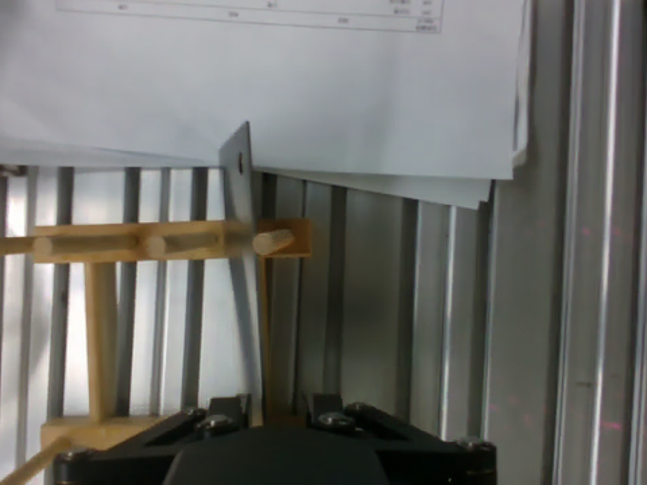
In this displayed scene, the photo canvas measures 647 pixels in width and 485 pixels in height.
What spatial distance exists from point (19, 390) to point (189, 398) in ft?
0.336

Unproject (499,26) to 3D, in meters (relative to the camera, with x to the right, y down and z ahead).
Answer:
(0.092, -0.114, 0.327)

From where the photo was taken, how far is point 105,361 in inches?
13.51

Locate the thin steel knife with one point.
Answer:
(244, 291)

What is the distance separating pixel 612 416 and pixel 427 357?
10.0 cm

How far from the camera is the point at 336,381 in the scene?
1.121 feet

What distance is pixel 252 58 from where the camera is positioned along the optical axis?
1.092 ft

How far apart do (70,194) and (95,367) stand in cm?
10.1

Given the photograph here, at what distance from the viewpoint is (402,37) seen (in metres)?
0.329

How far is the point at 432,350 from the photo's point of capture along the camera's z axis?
0.338 m

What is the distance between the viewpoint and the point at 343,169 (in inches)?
12.87

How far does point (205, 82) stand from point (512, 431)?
0.830 feet

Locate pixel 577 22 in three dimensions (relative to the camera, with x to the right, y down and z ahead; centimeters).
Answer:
(13.4, -11.7, 33.2)

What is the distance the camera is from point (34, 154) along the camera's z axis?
0.331 meters

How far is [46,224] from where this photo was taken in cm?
34.8
